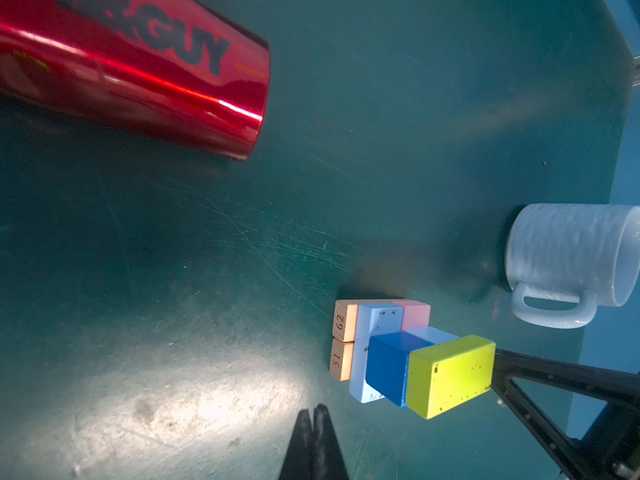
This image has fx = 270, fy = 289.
The image puts the spot at (194, 282) at a depth of 13.8 centimeters.
The image puts the spot at (75, 209) at a depth of 11.2 centimeters.
The image puts the spot at (164, 402) at a depth of 13.2 centimeters.
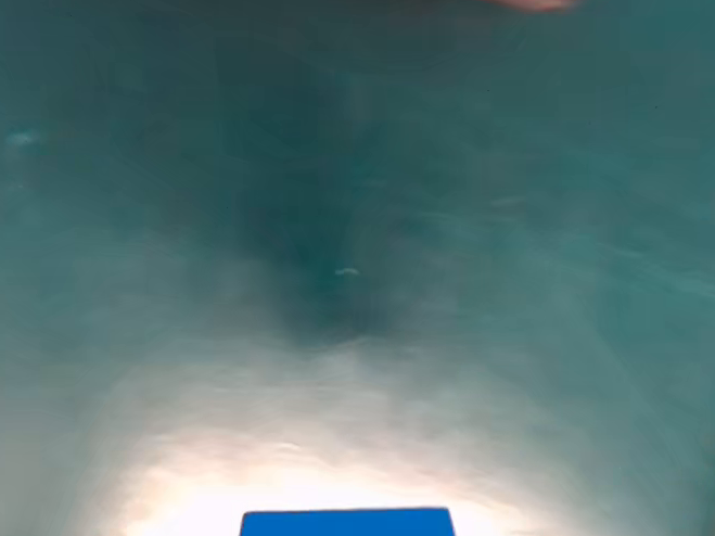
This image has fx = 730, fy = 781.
The image puts the spot at (101, 196) at a depth of 14.2 centimeters.
The image puts the spot at (46, 283) at a depth of 14.5 centimeters.
The image puts the spot at (46, 192) at a depth of 14.1 centimeters.
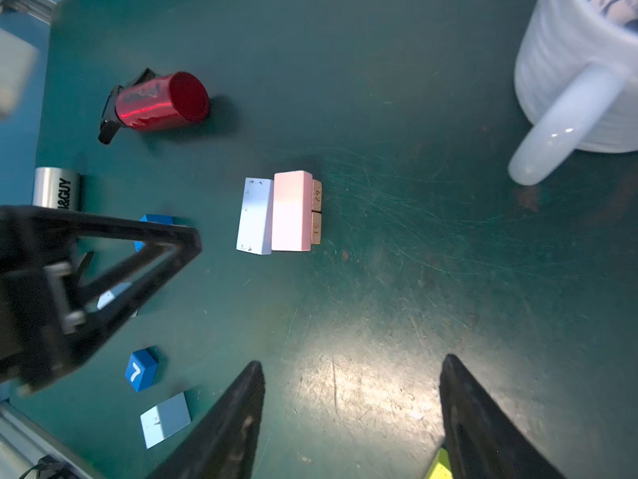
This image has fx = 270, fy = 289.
The image puts the spot at (447, 95) at a depth of 18.4 centimeters.
The image puts the spot at (583, 246) at a depth of 14.5 centimeters.
The image puts the spot at (608, 58) at a depth of 8.6 centimeters.
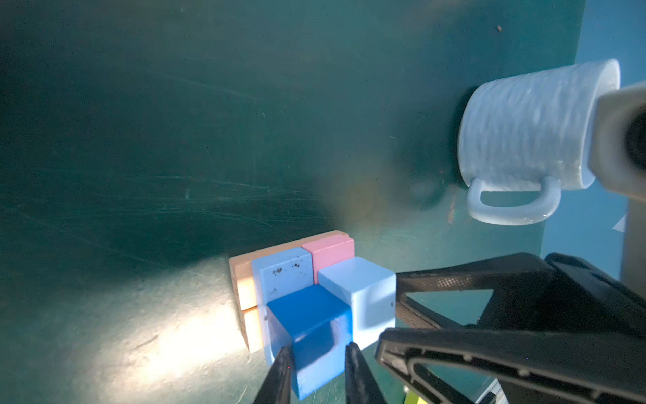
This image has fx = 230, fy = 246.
The image puts the spot at (294, 269) at a depth of 11.6 centimeters.
The image puts the spot at (95, 263) at a depth of 9.3 centimeters.
The image puts the spot at (96, 243) at a depth of 9.3 centimeters.
